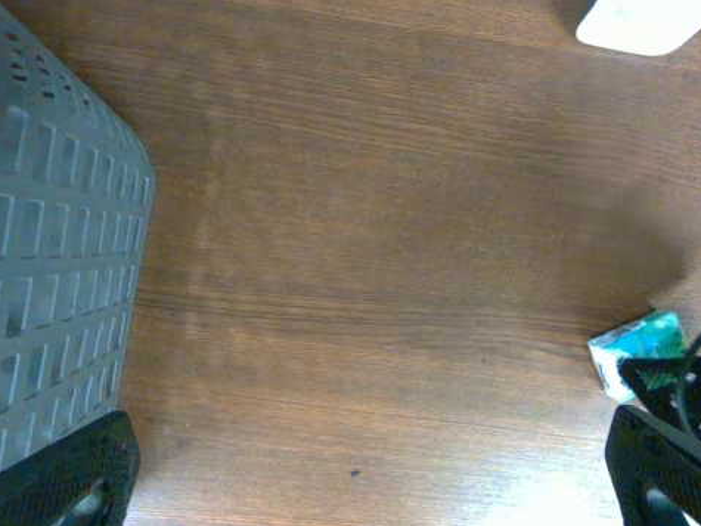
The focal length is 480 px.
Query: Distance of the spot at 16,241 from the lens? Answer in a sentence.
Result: The distance from the camera to the spot at 16,241 is 22.1 cm.
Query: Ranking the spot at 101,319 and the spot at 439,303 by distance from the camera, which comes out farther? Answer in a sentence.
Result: From the camera's viewpoint, the farther of the spot at 101,319 and the spot at 439,303 is the spot at 439,303.
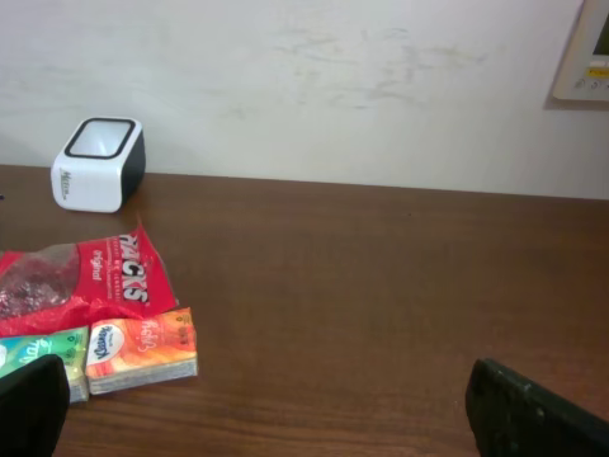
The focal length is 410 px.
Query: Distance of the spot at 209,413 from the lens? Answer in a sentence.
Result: The distance from the camera to the spot at 209,413 is 27.6 cm.
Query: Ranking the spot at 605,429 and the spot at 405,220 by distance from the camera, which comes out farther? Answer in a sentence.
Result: From the camera's viewpoint, the farther of the spot at 605,429 and the spot at 405,220 is the spot at 405,220.
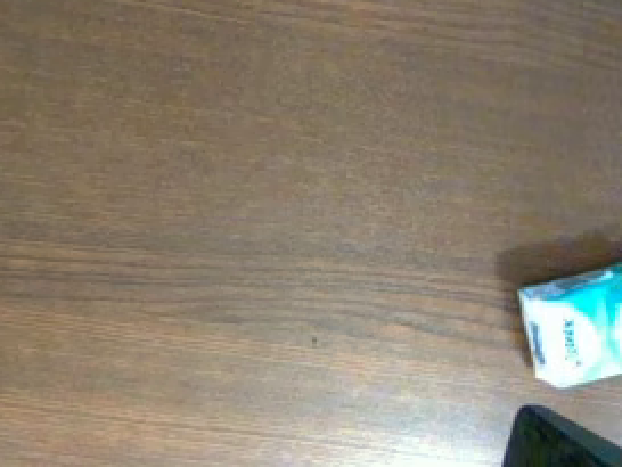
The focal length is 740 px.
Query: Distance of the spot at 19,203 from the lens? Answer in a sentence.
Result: The distance from the camera to the spot at 19,203 is 38.8 cm.
